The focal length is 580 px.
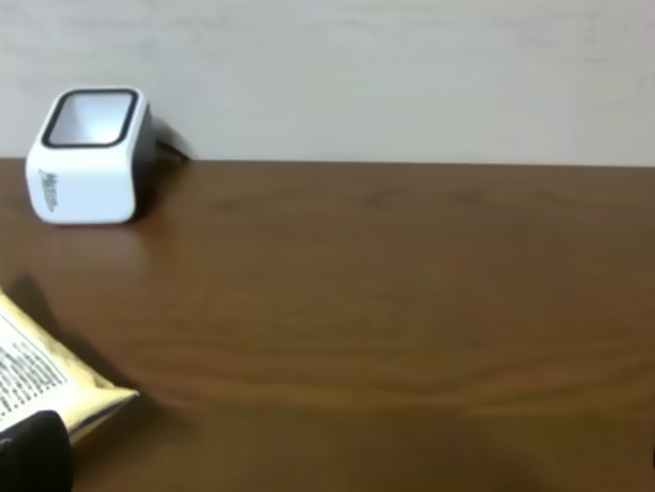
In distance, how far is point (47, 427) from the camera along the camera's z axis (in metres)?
0.09

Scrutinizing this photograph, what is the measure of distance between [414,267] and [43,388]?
270 mm

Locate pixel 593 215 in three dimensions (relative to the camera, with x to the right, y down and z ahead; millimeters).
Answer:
(240, -27, 507)

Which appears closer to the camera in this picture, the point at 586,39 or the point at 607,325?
the point at 607,325

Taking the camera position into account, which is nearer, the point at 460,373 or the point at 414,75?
the point at 460,373

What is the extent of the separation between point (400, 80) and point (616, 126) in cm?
22.8

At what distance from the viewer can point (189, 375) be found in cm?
34.7

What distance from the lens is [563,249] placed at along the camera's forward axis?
46.0cm

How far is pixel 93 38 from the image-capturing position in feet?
1.87

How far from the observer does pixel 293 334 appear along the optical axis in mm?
377

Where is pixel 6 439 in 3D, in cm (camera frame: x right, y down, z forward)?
(-4.5, 2.7, 8.2)

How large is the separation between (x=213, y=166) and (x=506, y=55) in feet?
1.03

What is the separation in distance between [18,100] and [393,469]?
54.5cm

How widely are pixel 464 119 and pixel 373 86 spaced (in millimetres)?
99

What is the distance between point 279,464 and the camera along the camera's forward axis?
29.1 centimetres

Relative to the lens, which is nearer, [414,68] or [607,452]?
[607,452]

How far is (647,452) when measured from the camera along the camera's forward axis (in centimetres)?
29.0

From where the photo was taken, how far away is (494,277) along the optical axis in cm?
42.8

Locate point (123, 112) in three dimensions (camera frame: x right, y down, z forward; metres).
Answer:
(-0.181, -0.119, 0.520)

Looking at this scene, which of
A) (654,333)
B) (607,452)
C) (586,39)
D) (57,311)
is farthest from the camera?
(586,39)

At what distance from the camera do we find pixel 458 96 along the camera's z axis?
0.57 metres

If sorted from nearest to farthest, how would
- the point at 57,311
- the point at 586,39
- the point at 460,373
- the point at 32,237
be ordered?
the point at 460,373 → the point at 57,311 → the point at 32,237 → the point at 586,39
